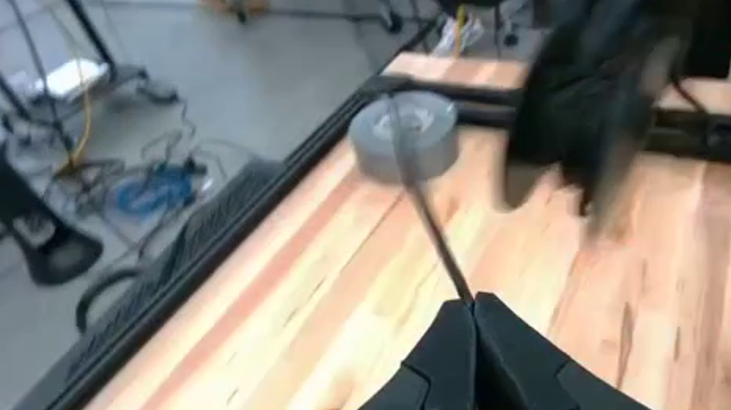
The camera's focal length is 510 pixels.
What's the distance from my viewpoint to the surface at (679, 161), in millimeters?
Looks like 551 millimeters.
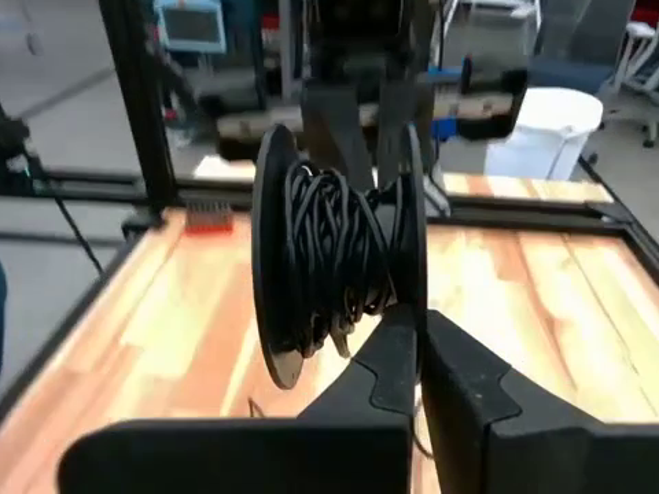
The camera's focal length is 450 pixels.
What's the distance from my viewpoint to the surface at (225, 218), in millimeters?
Looks like 668 millimeters.
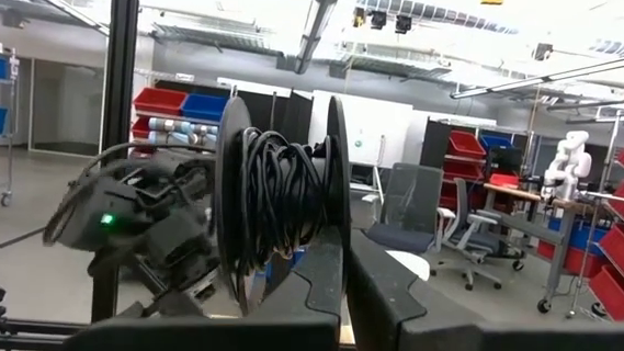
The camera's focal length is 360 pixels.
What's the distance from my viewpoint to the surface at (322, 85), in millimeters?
Looks like 5585 millimeters.
